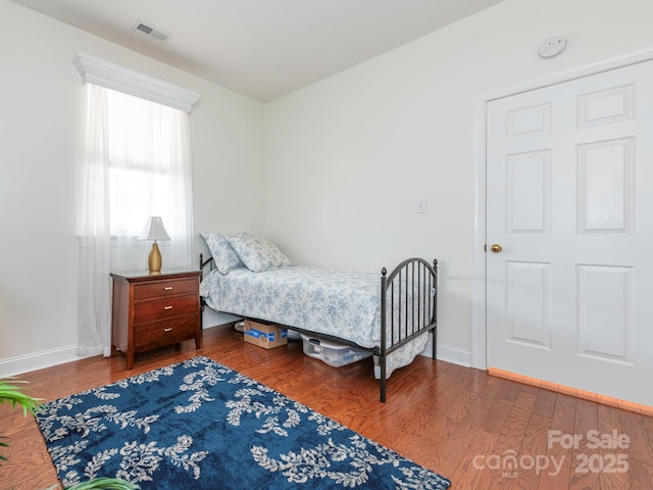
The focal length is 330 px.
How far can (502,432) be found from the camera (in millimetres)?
1640

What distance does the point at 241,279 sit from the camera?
2.92m

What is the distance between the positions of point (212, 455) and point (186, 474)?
0.43ft

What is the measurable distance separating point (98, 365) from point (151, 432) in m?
1.21

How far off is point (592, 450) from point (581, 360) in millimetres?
699

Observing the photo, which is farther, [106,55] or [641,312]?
[106,55]

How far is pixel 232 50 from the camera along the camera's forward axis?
289 centimetres

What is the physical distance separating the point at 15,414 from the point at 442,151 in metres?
3.20

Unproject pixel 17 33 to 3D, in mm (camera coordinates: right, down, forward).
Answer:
(-2197, -1507, 2320)

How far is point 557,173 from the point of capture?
2.13 meters

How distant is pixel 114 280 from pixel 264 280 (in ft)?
3.92

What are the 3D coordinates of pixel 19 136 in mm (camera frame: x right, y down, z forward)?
(-2192, -777, 2330)

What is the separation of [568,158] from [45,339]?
390cm

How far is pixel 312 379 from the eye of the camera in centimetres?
227

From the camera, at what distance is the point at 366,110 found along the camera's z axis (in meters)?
3.08

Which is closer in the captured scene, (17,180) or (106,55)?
(17,180)

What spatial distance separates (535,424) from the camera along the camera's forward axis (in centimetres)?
171

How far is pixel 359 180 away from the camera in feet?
10.3

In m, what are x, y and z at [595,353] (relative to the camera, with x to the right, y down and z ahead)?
(1.66, 0.67, 2.01)

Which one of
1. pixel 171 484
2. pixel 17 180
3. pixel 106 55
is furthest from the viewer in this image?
pixel 106 55

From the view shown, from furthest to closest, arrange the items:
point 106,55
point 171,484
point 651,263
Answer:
point 106,55
point 651,263
point 171,484

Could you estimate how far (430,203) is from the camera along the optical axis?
266cm

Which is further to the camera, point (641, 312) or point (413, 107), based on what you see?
point (413, 107)
